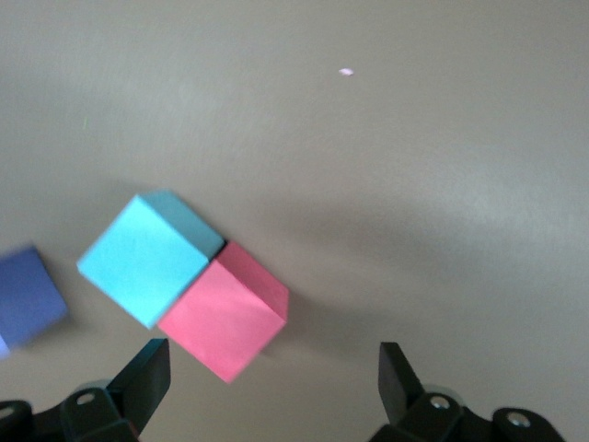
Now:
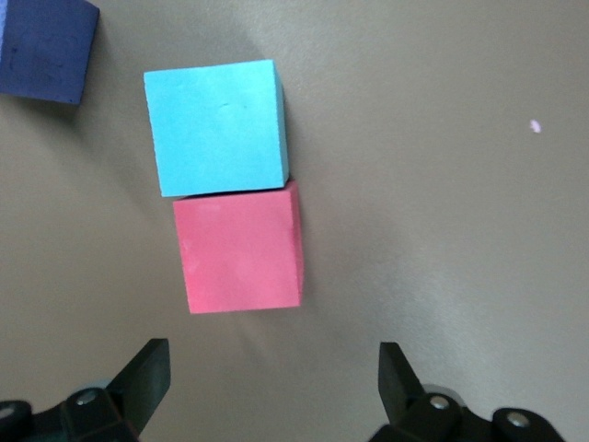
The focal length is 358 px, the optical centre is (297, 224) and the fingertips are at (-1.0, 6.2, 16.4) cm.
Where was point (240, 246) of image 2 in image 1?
[218, 316]
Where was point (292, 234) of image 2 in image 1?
[240, 283]
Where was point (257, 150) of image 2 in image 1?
[174, 253]
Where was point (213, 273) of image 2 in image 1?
[217, 346]
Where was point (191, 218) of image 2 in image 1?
[176, 326]
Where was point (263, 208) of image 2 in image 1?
[209, 283]
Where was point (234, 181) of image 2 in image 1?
[178, 282]
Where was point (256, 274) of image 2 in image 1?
[243, 325]
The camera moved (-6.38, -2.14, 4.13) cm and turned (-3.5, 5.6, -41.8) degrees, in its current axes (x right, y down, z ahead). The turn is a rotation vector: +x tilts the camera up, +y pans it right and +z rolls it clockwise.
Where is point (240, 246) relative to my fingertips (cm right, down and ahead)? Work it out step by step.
Same point in image 1: (218, 316)
Lens distortion: small
Without the rotation = (218, 316) rotated by (3.5, -5.6, 41.8) degrees = (149, 208)
Disparity in x = 149 - 240 = -91 px
Pixels from centre = 149 - 297 = -148 px
Depth = (focal length * move right - pixels from centre * move ahead) / disparity = (358 * (-6.38) - (-148) * 4.13) / (-91) = (-2284.04 - (-611.24)) / (-91) = -1672.8 / (-91) = 18.4 cm
Right of the camera = (x - centre x) * depth / focal length = (240 - 297) * 18.4 / 358 = -2.9 cm
Down from the camera = (y - centre y) * depth / focal length = (246 - 224) * 18.4 / 358 = 1.1 cm
From the fingertips = (right, down, depth) - fingertips = (-2.9, 1.1, 18.4) - (-1.0, 6.2, 16.4) = (-1.9, -5.1, 2.0) cm
Between the fingers? no
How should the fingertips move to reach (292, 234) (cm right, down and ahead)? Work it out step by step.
Same point in image 1: (240, 283)
Lens distortion: small
Without the rotation = (240, 283) rotated by (3.5, -5.6, 41.8) degrees = (189, 197)
Disparity in x = 189 - 292 = -103 px
Pixels from centre = 189 - 297 = -108 px
Depth = (focal length * move right - pixels from centre * move ahead) / disparity = (358 * (-6.38) - (-108) * 4.13) / (-103) = (-2284.04 - (-446.04)) / (-103) = -1838 / (-103) = 17.8 cm
Right of the camera = (x - centre x) * depth / focal length = (292 - 297) * 17.8 / 358 = -0.2 cm
Down from the camera = (y - centre y) * depth / focal length = (234 - 224) * 17.8 / 358 = 0.5 cm
From the fingertips = (right, down, depth) - fingertips = (-0.2, 0.5, 17.8) - (-1.0, 6.2, 16.4) = (0.8, -5.7, 1.4) cm
Between the fingers? no
